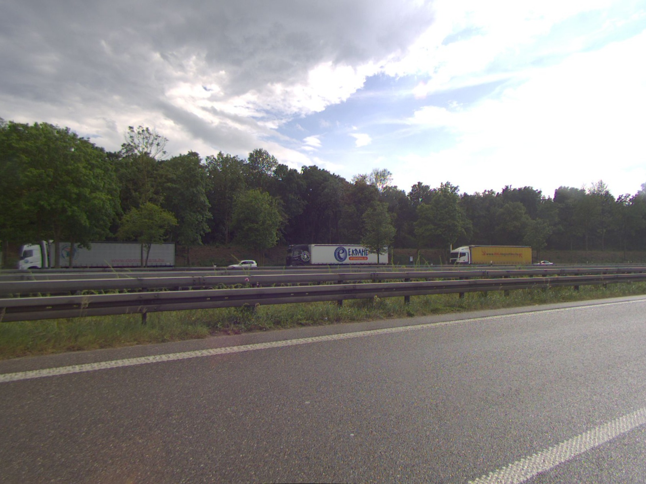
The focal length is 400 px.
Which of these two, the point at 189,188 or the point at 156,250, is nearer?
the point at 156,250

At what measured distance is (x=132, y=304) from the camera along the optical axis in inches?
240

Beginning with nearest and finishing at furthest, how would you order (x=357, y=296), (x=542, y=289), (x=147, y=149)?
1. (x=357, y=296)
2. (x=542, y=289)
3. (x=147, y=149)

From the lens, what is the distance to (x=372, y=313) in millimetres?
8255

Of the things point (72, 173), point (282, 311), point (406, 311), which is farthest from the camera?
point (72, 173)

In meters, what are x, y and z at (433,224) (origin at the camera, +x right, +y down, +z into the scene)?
(14.27, -2.23, 51.95)

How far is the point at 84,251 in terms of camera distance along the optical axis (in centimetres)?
4585

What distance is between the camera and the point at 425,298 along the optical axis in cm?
1009

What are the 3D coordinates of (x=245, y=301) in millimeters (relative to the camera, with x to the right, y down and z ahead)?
(-1408, 1038, 7184)

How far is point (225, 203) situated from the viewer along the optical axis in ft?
238

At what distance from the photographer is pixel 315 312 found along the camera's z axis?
305 inches

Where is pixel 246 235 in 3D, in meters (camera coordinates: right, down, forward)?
(-7.86, -0.64, 40.47)

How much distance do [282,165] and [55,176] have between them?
47028 mm

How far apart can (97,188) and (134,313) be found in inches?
1151

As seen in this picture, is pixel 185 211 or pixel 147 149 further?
pixel 185 211

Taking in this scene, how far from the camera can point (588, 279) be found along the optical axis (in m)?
14.0

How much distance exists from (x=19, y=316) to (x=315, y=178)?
2900 inches

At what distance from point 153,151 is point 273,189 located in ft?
130

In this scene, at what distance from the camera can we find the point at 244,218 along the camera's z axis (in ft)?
136

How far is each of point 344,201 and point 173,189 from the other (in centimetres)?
2859

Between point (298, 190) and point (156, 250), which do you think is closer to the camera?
point (156, 250)

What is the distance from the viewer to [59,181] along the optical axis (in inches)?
1431

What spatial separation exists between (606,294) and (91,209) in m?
34.7
